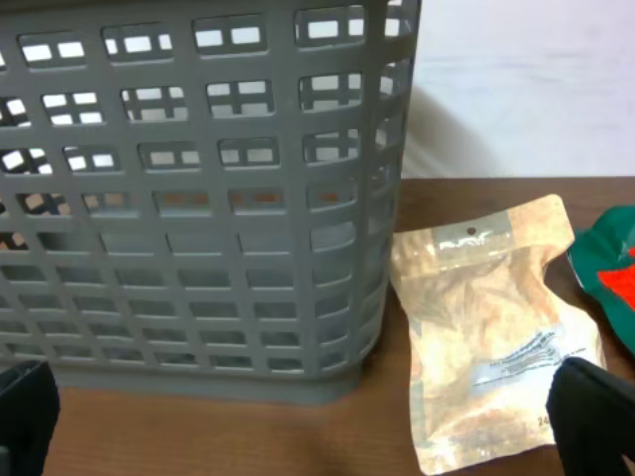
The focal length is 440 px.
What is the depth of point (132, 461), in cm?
27.0
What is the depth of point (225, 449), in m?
0.273
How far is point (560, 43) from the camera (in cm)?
49.4
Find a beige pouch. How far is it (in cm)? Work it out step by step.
Location: (490, 330)
Edges: (410, 356), (583, 312)
Apparent span = sqrt((583 - 410)**2 + (356 - 312)**2) = 179 px
True span ~ 11.1 cm
Depth = focal length * true span / apparent span = 440 * 11.1 / 179 = 27.3 cm
